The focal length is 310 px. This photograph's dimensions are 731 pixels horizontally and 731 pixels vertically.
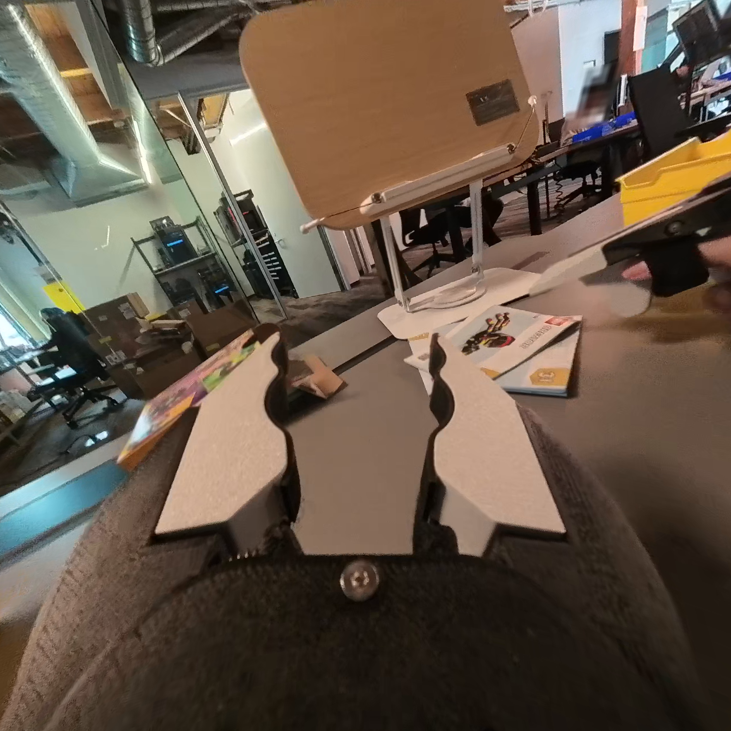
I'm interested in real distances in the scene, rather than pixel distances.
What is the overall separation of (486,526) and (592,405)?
19.6cm

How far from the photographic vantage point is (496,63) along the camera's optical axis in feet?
1.326

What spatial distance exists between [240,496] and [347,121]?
1.404ft

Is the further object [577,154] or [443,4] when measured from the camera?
[577,154]

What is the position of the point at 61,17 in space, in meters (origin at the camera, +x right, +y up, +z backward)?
(-2.519, 2.878, -2.586)

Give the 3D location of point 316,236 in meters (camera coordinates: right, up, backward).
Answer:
(-0.651, 1.714, -4.165)

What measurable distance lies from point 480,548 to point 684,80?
3247mm

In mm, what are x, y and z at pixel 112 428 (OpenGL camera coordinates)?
(-2226, -553, -2717)

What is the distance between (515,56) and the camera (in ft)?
1.347

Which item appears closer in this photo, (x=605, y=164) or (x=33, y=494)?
(x=33, y=494)

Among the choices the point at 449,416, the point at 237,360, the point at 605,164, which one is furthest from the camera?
the point at 605,164

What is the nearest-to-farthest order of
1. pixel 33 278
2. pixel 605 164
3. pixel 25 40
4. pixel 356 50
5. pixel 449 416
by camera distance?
pixel 449 416 → pixel 356 50 → pixel 25 40 → pixel 605 164 → pixel 33 278

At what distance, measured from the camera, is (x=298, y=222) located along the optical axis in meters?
4.192

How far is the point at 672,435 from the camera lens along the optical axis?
0.571 ft

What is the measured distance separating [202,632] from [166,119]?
571.1 cm

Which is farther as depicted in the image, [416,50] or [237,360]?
[416,50]

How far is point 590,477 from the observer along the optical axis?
0.235 ft

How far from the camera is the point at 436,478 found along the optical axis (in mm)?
71

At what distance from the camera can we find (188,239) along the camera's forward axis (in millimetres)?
4904

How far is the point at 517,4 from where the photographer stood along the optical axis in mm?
4927

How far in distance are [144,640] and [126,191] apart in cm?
662.7

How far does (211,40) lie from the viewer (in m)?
3.019

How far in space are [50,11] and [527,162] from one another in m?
3.949
